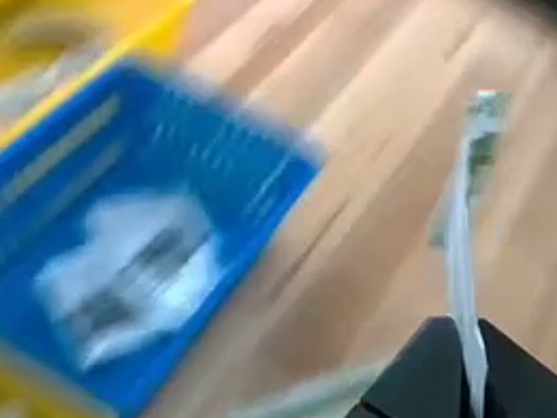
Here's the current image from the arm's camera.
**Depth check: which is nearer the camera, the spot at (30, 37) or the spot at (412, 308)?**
The spot at (412, 308), I think.

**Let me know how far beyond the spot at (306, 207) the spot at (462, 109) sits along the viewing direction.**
The gap is 6.6 centimetres.

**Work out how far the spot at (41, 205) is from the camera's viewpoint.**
The camera is 33.9 centimetres from the spot at (41, 205).

